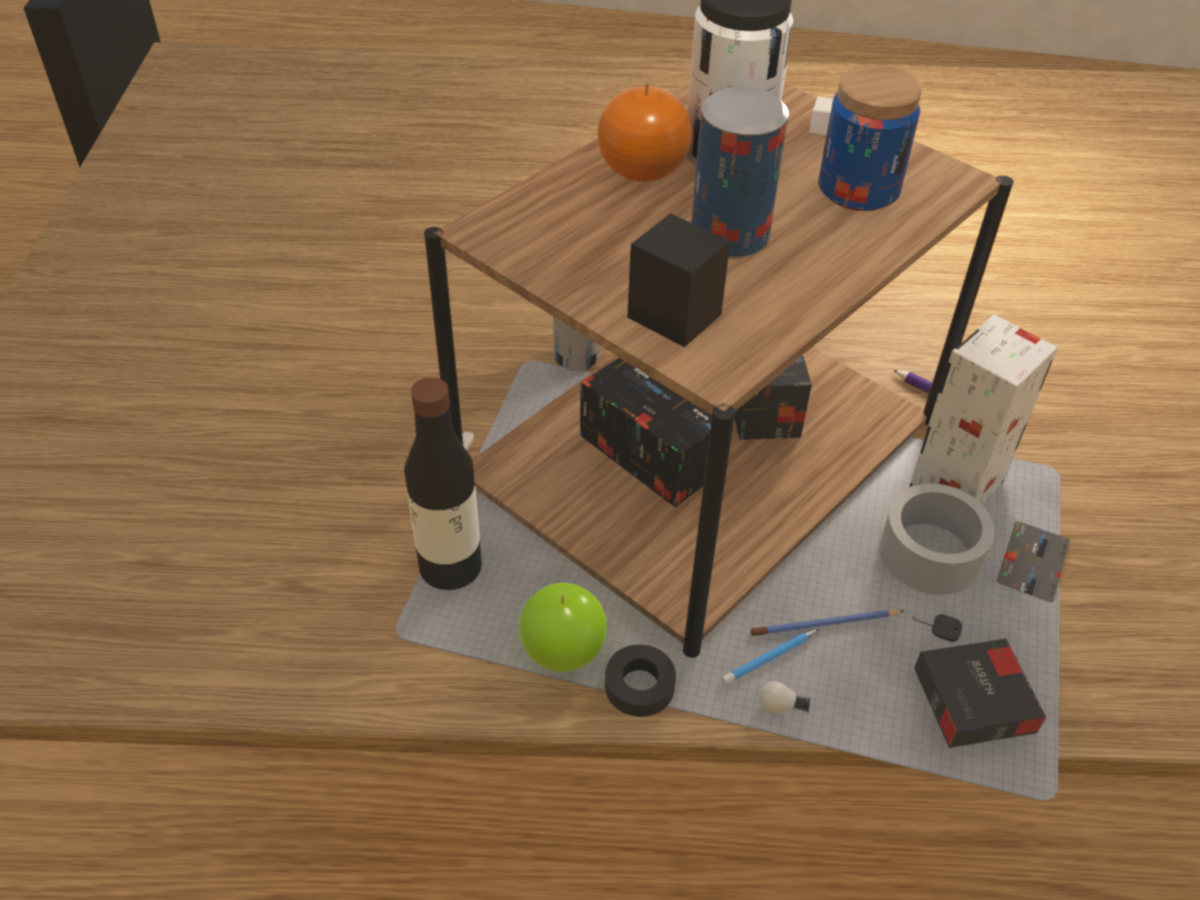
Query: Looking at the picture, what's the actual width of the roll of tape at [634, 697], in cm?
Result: ~6.1 cm
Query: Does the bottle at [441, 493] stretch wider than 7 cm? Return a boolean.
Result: false
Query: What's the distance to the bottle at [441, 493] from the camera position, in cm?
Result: ~99.5 cm
